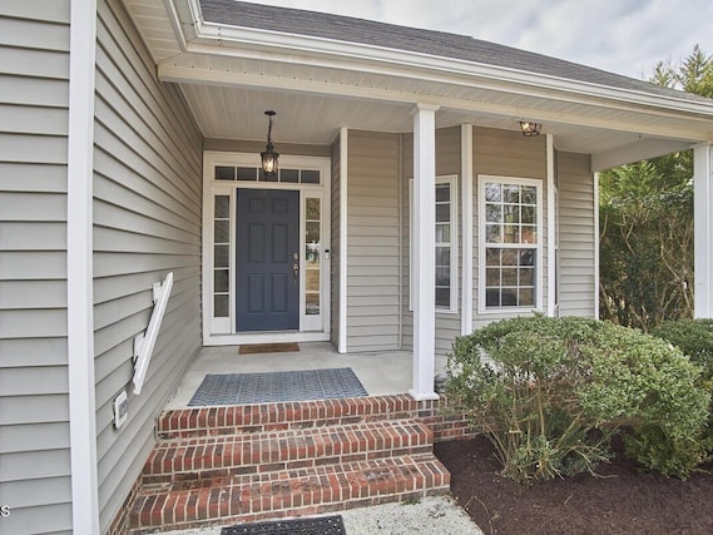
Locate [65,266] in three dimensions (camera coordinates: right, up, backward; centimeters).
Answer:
(-114, 1, -161)

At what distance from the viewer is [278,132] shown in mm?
4572

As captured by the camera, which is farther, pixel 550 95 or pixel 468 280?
pixel 468 280

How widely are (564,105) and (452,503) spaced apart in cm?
312

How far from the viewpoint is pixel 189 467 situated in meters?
2.40

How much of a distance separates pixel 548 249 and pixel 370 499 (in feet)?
11.3

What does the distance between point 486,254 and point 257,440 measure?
9.85ft

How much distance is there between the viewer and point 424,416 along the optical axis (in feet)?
9.80

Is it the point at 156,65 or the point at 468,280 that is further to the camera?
the point at 468,280

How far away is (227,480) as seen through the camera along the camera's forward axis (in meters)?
2.41

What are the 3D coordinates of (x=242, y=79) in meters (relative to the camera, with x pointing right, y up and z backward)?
(-0.76, 1.26, -2.72)

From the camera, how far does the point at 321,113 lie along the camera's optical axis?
156 inches

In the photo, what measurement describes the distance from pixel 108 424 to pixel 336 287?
10.0 feet

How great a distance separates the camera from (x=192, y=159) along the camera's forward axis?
13.4 ft

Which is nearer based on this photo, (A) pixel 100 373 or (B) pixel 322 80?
(A) pixel 100 373

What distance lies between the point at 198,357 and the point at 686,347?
170 inches

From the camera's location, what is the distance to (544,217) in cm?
458

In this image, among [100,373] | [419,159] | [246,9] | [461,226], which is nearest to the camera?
[100,373]

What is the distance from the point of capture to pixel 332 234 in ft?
16.3

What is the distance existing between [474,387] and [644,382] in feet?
3.07

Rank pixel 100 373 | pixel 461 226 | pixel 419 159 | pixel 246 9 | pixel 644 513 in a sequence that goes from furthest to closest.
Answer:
pixel 461 226, pixel 246 9, pixel 419 159, pixel 644 513, pixel 100 373

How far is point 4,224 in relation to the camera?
5.11ft

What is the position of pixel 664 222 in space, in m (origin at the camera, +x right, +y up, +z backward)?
(4.63, 0.68, -5.88)
